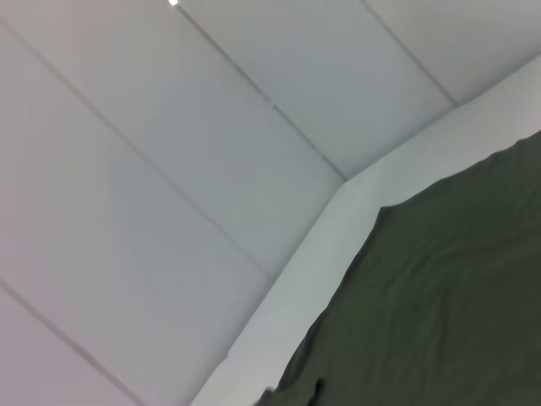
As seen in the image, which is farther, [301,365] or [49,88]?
[49,88]

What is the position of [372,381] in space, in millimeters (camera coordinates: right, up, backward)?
(97, -177, -516)

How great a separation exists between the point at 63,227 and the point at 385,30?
2.453ft

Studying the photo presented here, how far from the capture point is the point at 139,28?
1.24 m

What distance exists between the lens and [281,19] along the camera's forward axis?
117.9cm

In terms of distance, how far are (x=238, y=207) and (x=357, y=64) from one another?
418 mm

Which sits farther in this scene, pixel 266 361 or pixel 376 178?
pixel 376 178

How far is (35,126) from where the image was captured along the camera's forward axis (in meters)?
1.02

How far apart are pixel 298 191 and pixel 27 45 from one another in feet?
2.24

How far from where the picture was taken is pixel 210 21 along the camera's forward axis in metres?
1.29

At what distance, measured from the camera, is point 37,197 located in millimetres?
966

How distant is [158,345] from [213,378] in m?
0.12

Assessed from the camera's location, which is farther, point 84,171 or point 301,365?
point 84,171

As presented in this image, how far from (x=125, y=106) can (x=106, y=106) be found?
1.69 inches

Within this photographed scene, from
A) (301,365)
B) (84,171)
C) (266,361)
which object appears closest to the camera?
(301,365)

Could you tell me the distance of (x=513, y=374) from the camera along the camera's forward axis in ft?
1.24

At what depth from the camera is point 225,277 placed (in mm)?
1099

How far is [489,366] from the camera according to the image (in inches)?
15.90

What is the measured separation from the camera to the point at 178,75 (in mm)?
1241

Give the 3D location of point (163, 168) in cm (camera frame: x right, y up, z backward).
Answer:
(-24.5, 8.0, -112.3)

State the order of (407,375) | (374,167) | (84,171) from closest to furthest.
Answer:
(407,375), (84,171), (374,167)

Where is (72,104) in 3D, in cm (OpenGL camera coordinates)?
(-42.2, 20.9, -107.4)

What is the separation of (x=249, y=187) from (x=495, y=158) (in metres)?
0.62
